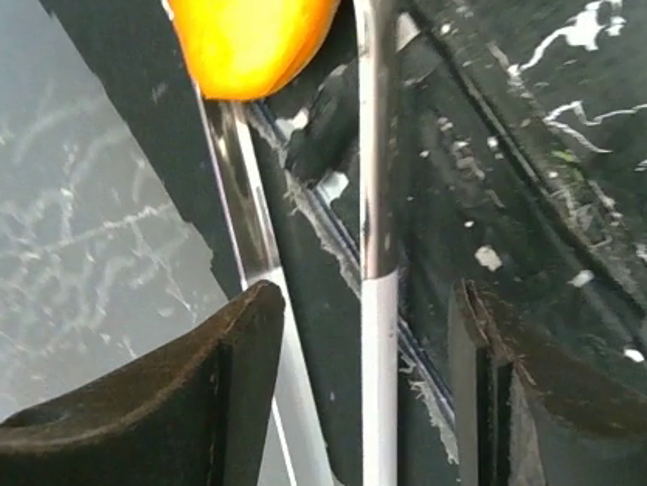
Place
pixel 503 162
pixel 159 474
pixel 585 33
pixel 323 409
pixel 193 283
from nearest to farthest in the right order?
1. pixel 159 474
2. pixel 585 33
3. pixel 503 162
4. pixel 323 409
5. pixel 193 283

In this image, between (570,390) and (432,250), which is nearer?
(570,390)

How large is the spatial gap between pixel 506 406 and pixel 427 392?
0.134 m

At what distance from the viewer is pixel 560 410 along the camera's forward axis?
73 mm

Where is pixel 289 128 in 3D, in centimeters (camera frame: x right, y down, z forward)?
(-1.1, -3.9, 23.2)

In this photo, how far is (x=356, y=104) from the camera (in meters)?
0.216

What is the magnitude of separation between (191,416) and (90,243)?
221 mm

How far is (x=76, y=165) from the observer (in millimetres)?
291

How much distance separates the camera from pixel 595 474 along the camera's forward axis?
51 mm

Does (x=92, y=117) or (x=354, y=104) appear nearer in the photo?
(x=354, y=104)

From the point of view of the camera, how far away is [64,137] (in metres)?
0.292

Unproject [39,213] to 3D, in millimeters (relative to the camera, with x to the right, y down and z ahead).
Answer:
(-123, -13, 310)

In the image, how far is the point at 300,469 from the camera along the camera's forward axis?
25.5 centimetres

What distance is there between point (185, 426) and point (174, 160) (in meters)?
0.186

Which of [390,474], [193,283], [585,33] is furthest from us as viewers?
[193,283]

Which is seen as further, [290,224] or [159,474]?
[290,224]

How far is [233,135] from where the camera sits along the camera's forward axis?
23.9 centimetres

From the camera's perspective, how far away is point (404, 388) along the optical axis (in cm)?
22.5

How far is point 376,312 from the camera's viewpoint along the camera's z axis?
20.8 centimetres

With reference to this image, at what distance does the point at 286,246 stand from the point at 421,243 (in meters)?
0.051

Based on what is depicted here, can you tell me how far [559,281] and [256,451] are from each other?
0.351ft

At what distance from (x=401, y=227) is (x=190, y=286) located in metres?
0.094

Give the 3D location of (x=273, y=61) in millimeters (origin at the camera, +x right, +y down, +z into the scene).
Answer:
(-13, -50, 186)
